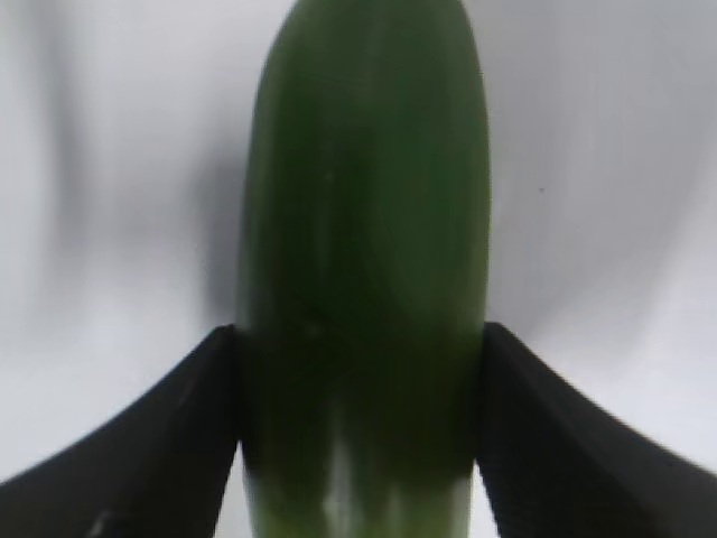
tool tip to the cucumber @ x=363, y=280 ... 38mm
